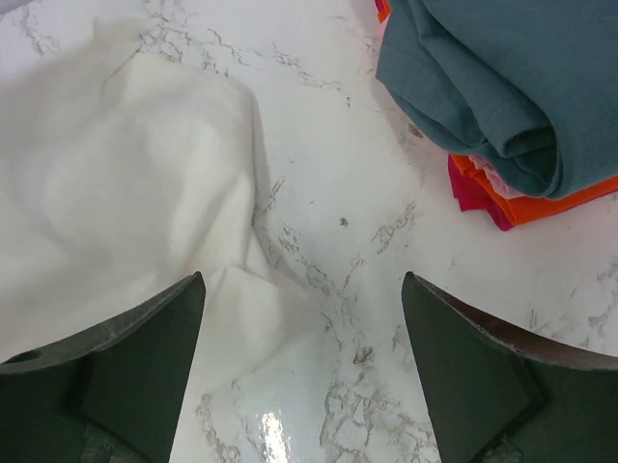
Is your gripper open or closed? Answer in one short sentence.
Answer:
My gripper is open.
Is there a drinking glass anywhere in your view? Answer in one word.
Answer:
No
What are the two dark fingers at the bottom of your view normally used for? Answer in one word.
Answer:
Gripping
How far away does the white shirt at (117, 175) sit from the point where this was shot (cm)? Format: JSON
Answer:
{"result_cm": 30.8}
